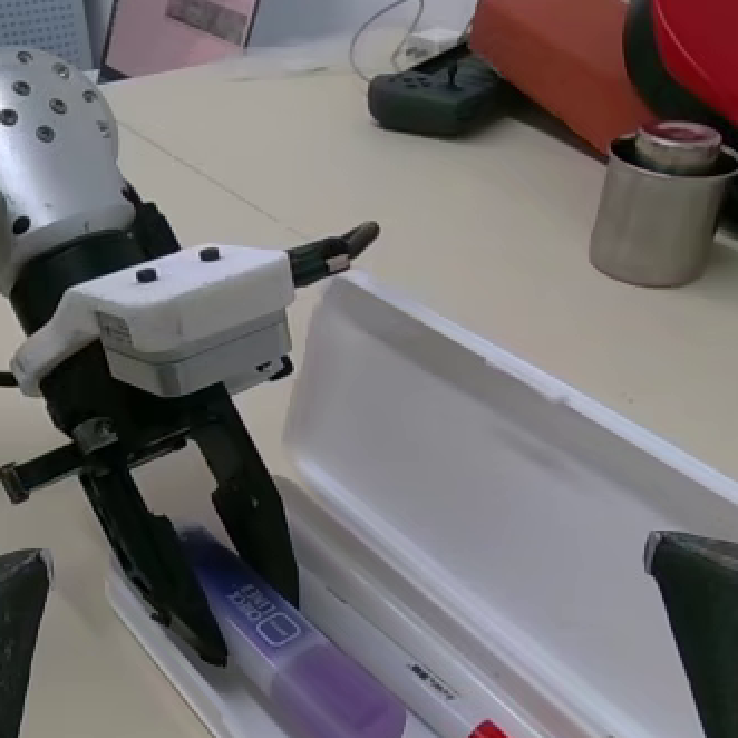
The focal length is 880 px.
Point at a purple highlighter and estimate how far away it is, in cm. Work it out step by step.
Location: (326, 694)
Edges: (250, 681), (304, 619)
Apparent size = √((304 − 250)² + (681 − 619)²) = 82 px
Real size ≈ 2.7 cm
Distance from the camera = focal length × real size ÷ apparent size = 880 × 2.7 ÷ 82 = 29.0 cm
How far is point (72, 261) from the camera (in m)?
0.278
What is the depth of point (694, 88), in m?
0.556
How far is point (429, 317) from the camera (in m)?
0.294
